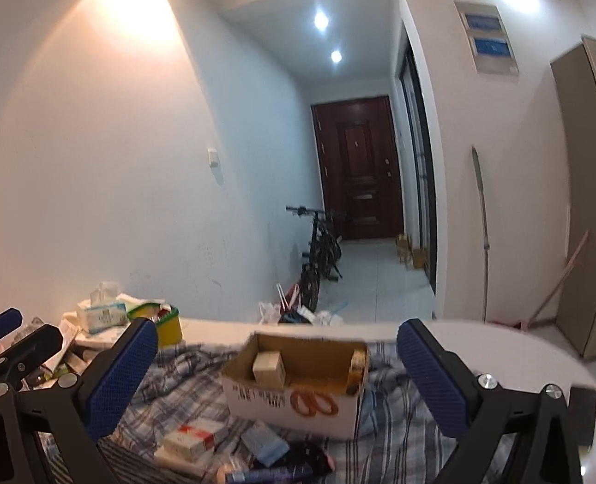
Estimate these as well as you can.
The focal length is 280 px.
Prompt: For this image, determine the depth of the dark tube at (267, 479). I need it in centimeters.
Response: 22 centimeters.

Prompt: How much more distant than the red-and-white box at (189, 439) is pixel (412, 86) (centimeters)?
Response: 201 centimeters.

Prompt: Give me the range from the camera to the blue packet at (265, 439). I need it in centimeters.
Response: 30 centimeters.

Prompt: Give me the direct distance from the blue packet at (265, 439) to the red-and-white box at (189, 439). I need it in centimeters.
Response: 10 centimeters.

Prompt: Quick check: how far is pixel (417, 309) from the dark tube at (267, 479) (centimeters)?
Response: 218 centimeters.

